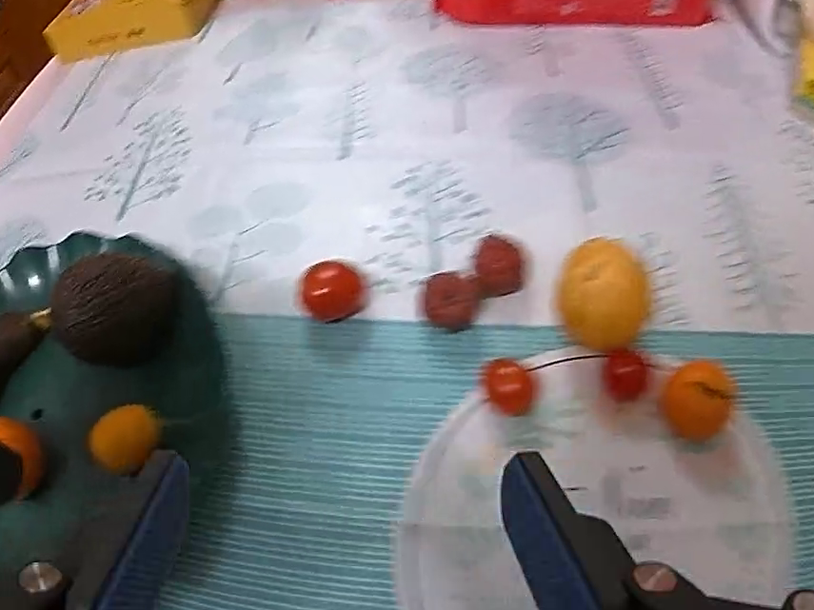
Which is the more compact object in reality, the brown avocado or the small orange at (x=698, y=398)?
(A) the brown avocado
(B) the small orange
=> B
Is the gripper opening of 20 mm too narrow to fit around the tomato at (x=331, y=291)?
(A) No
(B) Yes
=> B
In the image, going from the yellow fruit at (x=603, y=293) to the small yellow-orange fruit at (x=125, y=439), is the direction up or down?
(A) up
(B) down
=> B
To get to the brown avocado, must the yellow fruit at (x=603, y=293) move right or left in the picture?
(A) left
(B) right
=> A
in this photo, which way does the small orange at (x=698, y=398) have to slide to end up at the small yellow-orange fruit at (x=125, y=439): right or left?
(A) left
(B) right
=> A
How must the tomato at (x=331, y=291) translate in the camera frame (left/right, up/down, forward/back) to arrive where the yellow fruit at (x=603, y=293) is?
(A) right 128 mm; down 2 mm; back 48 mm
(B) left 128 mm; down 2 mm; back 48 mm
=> A
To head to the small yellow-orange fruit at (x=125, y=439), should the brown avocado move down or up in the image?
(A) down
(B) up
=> A
